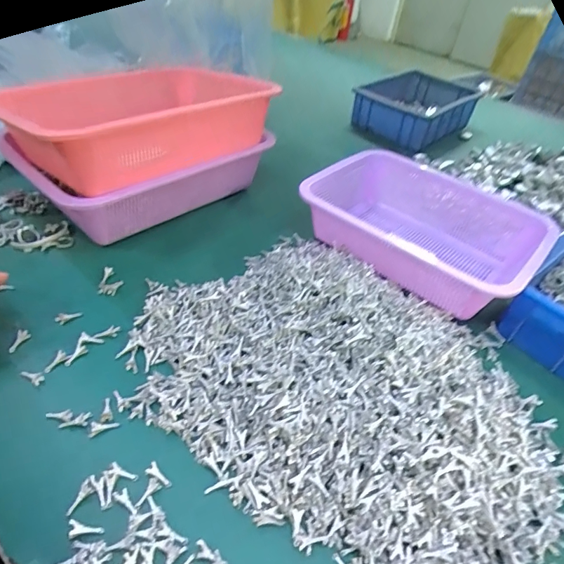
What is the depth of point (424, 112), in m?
0.81
